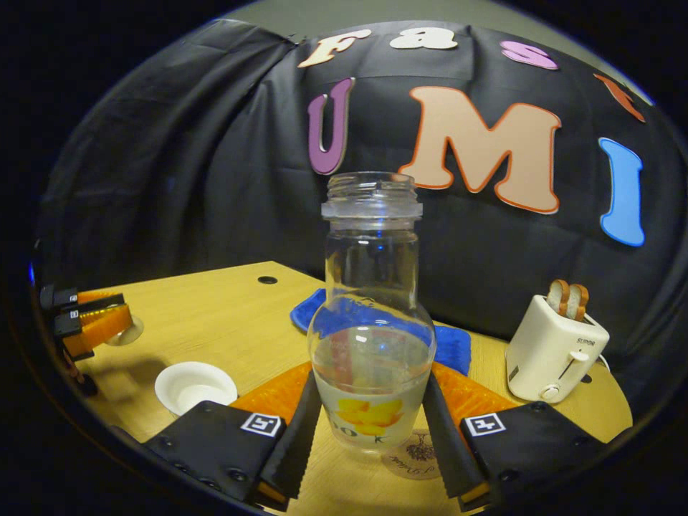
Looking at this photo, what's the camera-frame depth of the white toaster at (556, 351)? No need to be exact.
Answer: I'd estimate 17 centimetres.
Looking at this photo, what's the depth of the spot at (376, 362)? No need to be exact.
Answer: I'd estimate 9 centimetres.
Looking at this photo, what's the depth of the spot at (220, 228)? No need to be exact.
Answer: I'd estimate 91 centimetres.
